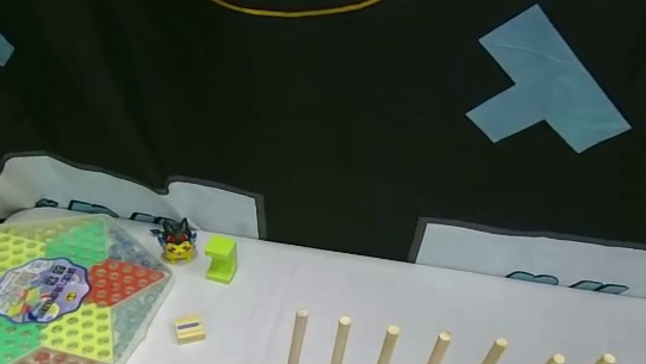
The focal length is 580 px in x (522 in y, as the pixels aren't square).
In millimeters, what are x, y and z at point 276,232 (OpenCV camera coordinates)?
(-60, 73, 750)

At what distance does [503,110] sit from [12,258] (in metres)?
0.577

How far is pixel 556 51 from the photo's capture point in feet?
1.633

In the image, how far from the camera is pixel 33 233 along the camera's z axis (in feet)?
2.348

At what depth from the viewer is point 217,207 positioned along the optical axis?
0.733 meters

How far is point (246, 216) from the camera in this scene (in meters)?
0.740

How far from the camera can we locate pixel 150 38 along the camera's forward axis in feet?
1.885

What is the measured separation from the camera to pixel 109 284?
660mm

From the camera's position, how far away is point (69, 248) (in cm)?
69.8

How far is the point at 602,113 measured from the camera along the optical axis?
53.6 centimetres

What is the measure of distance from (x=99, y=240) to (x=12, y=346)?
17.6 centimetres

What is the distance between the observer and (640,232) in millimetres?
640

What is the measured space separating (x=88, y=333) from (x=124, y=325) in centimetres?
3.7

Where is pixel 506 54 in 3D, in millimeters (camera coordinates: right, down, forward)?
(154, -117, 508)

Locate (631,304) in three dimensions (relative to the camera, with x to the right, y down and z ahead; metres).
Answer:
(0.393, 0.174, 0.727)
